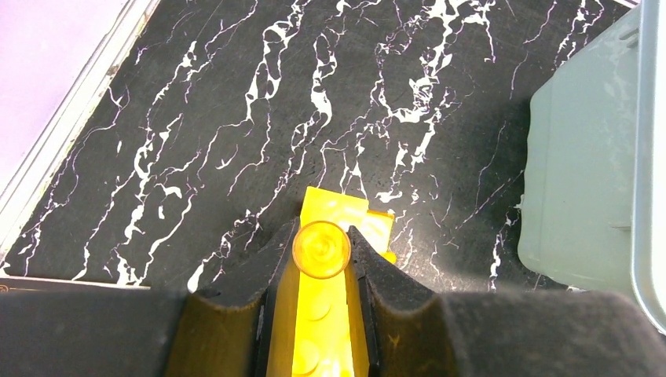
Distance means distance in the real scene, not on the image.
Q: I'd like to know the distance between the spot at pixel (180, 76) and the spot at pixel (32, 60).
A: 11.8 cm
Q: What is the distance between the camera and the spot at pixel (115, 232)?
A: 28.3 cm
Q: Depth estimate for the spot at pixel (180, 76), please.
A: 30.4 cm
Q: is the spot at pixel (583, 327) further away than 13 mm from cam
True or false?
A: true
